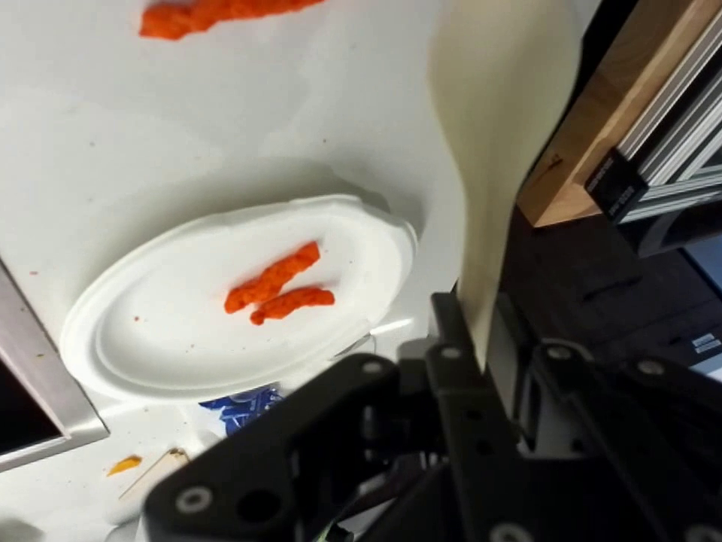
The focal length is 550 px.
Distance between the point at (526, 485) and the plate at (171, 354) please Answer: 208 mm
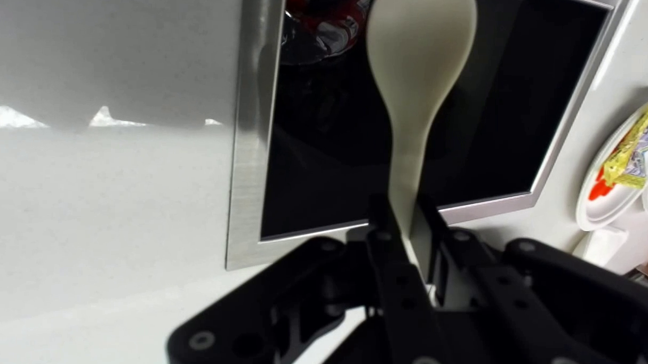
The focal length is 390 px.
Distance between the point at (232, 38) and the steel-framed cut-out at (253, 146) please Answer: 50 mm
